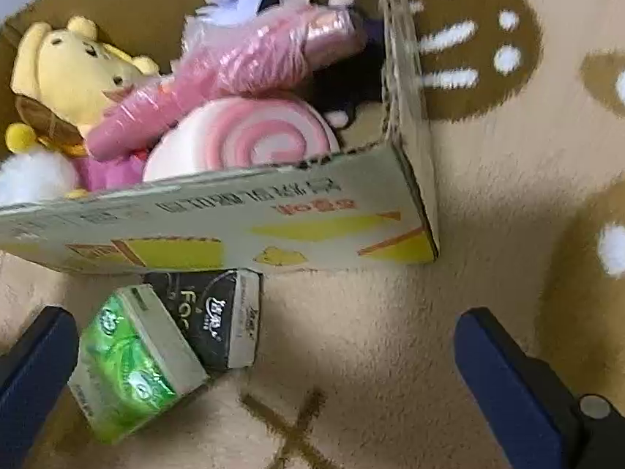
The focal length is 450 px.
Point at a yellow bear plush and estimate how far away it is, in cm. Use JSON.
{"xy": [69, 77], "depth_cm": 23.2}
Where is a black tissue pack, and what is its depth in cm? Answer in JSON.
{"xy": [220, 319], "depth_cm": 19.5}
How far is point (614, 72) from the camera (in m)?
0.175
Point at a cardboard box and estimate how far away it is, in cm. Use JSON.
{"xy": [194, 223], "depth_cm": 15.0}
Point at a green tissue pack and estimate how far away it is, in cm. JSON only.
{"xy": [129, 368], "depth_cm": 17.6}
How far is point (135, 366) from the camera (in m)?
0.174
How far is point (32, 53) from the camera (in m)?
0.234
